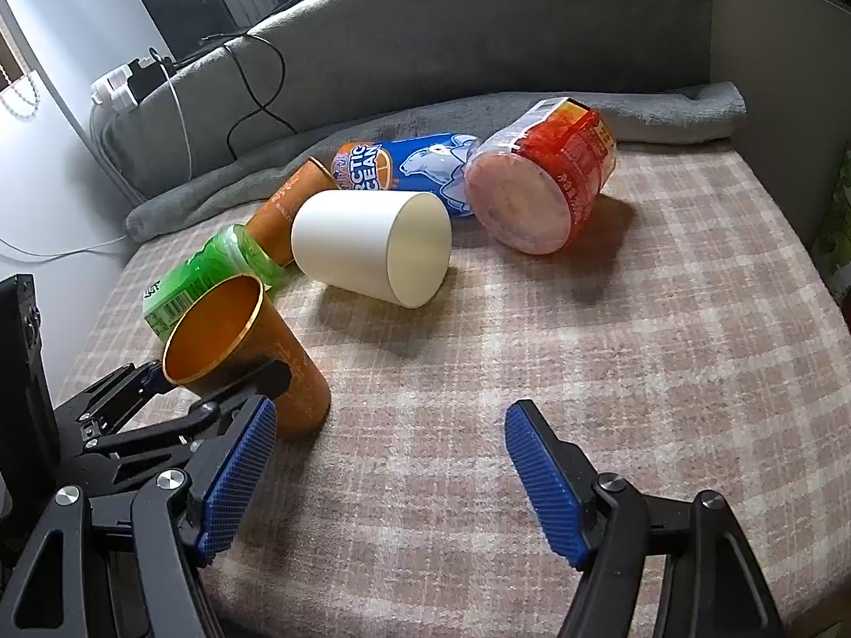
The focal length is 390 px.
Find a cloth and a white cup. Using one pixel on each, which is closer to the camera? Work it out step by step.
Cloth: at (684, 344), depth ≈ 16.9 cm
White cup: at (382, 245), depth ≈ 21.1 cm
Compare the depths: 16.9 < 21.1
Answer: cloth
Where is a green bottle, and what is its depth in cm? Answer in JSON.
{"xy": [229, 254], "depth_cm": 28.5}
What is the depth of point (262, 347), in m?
0.175
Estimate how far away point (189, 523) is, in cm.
6.4
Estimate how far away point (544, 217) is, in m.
0.213
